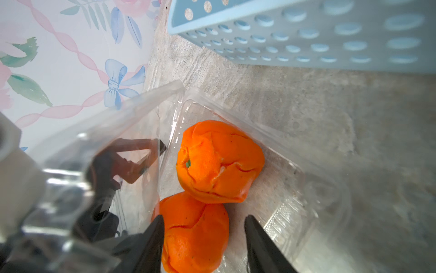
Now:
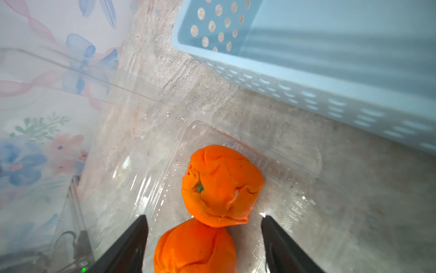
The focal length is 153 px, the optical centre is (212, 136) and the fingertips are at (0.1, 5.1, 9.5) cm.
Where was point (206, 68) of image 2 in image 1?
[214, 57]
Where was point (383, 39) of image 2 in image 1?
out of view
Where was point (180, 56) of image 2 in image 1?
[192, 53]
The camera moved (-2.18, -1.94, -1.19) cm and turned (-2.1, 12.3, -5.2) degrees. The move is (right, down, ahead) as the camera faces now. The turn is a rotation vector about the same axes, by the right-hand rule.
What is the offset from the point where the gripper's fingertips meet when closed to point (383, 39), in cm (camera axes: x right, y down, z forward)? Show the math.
Same point in image 1: out of view, so can't triangulate
Depth by eye: about 10.6 cm
Right of the camera: about 11.9 cm
Down from the camera: about -6.3 cm
From the fingertips = (right, down, depth) - fingertips = (11.9, -6.3, 10.6) - (0.1, 5.1, 9.5) = (11.8, -11.4, 1.1) cm
Is that point where the fingertips would close? no
